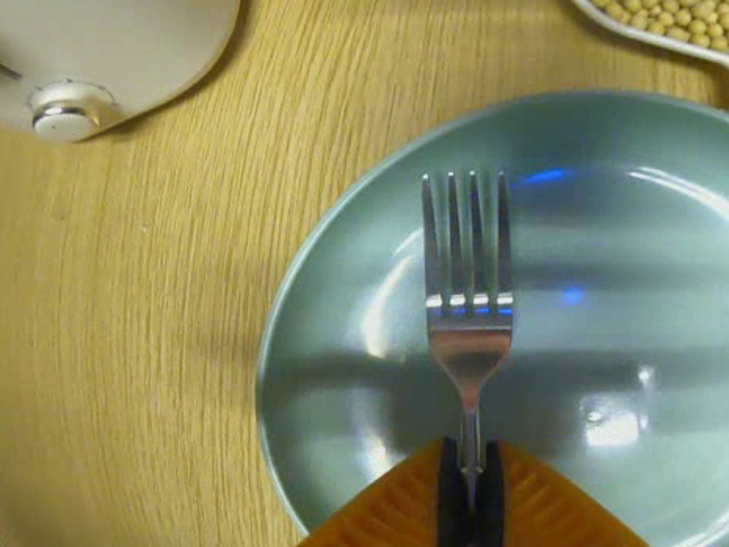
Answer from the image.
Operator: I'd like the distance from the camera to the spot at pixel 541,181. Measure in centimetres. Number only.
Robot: 15.6
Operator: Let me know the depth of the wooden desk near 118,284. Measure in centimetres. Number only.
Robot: 21.8
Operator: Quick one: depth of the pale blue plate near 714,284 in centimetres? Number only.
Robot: 14.0
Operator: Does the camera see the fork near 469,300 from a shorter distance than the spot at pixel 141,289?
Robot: Yes.
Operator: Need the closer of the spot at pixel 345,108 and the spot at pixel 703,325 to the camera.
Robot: spot at pixel 703,325
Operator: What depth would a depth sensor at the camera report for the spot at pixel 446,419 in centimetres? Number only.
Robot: 16.2
